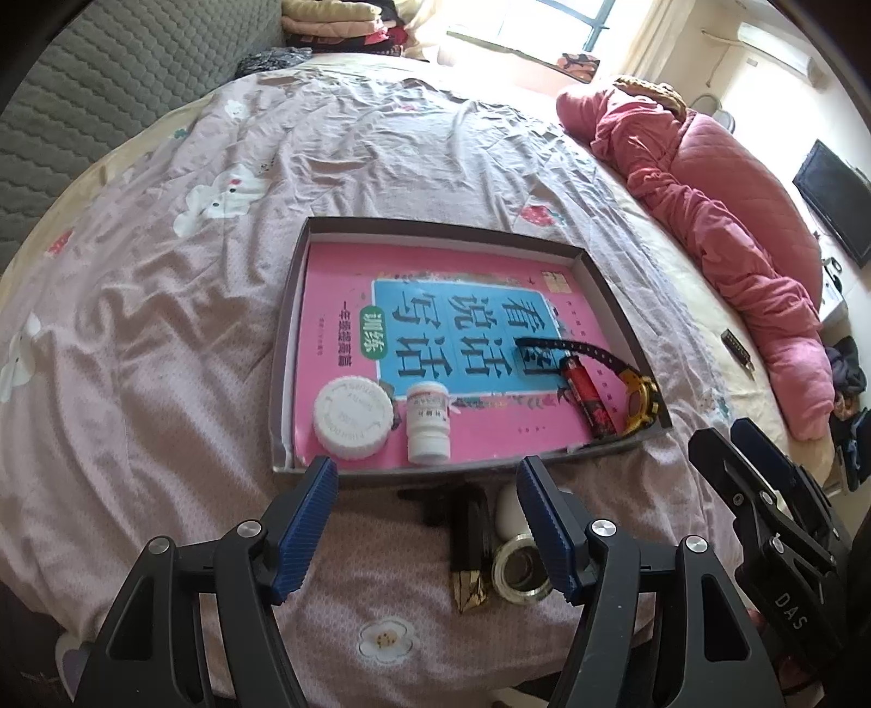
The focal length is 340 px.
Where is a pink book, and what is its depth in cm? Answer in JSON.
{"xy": [436, 321], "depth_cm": 27.3}
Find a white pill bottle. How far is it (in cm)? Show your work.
Pixel: (428, 422)
Opposite edges: (406, 423), (449, 422)
Apparent span = √((449 − 406)² + (423 − 422)²) = 43 px
True span ≈ 2.6 cm
Depth = focal length × true span / apparent span = 340 × 2.6 / 43 = 20.6 cm
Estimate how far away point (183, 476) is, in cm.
16.5
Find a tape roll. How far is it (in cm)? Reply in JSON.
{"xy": [520, 569], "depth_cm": 17.9}
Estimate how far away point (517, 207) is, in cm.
42.4
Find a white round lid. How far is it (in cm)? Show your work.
Pixel: (353, 417)
Opposite edges: (313, 418), (395, 418)
Apparent span = 395 − 313 = 82 px
True span ≈ 5.0 cm
Depth = focal length × true span / apparent span = 340 × 5.0 / 82 = 20.7 cm
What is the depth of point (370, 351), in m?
0.246
